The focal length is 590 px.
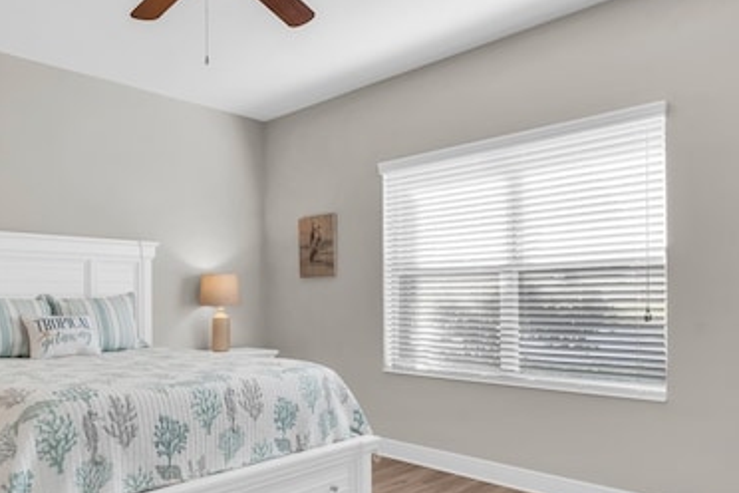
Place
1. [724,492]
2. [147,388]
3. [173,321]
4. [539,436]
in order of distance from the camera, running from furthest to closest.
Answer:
1. [173,321]
2. [539,436]
3. [724,492]
4. [147,388]

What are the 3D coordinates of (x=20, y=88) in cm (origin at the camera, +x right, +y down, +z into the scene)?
(-224, -101, 364)

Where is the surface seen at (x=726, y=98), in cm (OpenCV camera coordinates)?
(160, -66, 299)

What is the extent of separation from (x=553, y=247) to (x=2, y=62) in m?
3.53

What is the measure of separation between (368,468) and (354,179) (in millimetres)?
2365

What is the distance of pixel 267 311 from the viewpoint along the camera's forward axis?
16.6ft

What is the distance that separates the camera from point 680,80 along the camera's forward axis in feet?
10.3

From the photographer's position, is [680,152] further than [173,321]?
No

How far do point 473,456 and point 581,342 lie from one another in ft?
3.24

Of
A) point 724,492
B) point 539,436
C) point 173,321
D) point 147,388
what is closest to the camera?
point 147,388

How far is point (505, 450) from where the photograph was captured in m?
3.56

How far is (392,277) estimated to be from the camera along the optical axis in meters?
4.27

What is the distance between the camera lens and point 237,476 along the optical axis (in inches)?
83.8

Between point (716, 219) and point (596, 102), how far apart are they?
0.86 m

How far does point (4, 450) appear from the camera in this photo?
1.66 metres

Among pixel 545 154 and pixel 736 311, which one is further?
pixel 545 154

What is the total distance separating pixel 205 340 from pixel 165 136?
164 cm

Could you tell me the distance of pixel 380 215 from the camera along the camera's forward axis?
14.2ft

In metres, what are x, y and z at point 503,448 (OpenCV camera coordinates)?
(0.79, 1.22, 3.56)

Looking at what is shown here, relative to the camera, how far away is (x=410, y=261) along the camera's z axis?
13.7 ft

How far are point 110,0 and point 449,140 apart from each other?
2.16 m

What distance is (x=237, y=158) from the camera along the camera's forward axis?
197 inches

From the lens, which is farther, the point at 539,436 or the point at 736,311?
the point at 539,436
